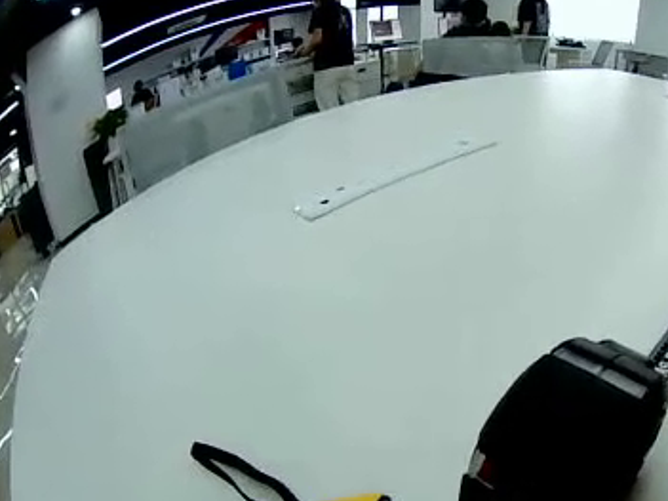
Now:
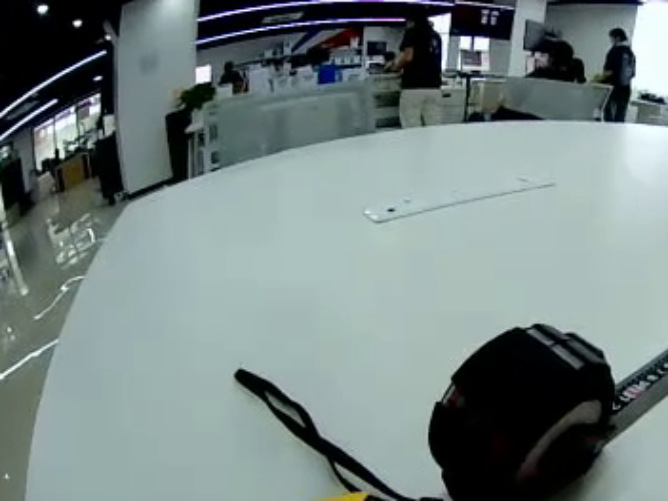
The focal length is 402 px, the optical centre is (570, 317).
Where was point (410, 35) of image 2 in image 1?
[317, 15]
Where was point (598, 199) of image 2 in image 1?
[547, 152]
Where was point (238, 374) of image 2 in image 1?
[196, 450]
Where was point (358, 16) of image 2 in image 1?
[262, 7]
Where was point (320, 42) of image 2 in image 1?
[227, 41]
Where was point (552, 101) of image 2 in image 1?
[471, 59]
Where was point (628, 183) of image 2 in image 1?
[574, 131]
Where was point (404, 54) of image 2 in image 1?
[313, 36]
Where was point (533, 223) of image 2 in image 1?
[486, 190]
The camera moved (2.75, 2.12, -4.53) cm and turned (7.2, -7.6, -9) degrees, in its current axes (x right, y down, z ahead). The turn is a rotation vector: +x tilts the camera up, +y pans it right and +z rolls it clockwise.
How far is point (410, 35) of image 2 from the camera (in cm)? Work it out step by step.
Match in image 1: (317, 15)
Lens distortion: too large to triangulate
Depth ≈ 219.0 cm
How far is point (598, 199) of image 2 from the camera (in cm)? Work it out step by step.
Match in image 1: (547, 152)
Lens distortion: too large to triangulate
Depth ≈ 58.5 cm
